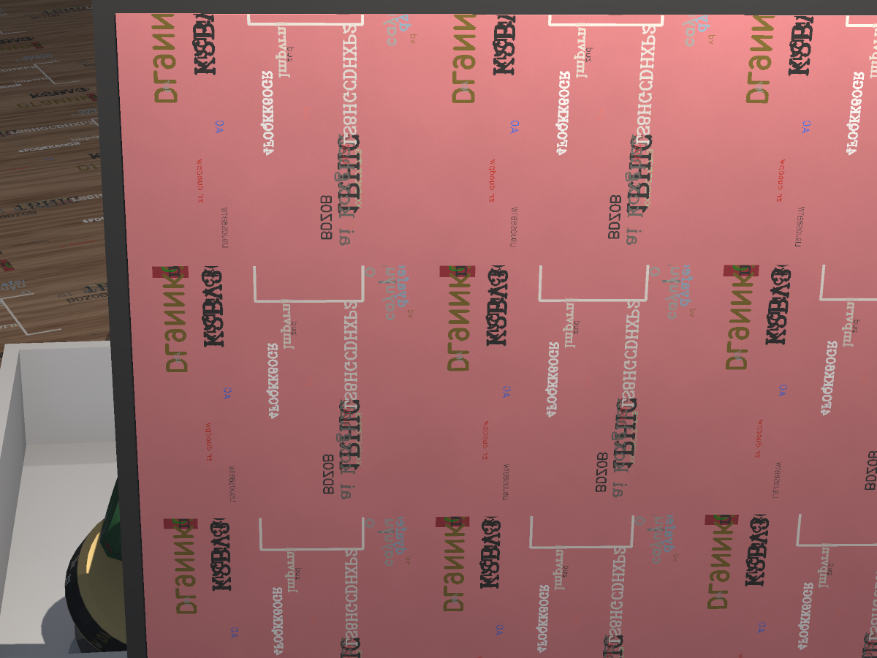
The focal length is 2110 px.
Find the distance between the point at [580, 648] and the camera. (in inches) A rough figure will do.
about 37 inches
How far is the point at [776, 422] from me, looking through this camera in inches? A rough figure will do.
about 36 inches
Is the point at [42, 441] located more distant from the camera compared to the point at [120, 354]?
yep
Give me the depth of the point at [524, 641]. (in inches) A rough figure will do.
about 37 inches
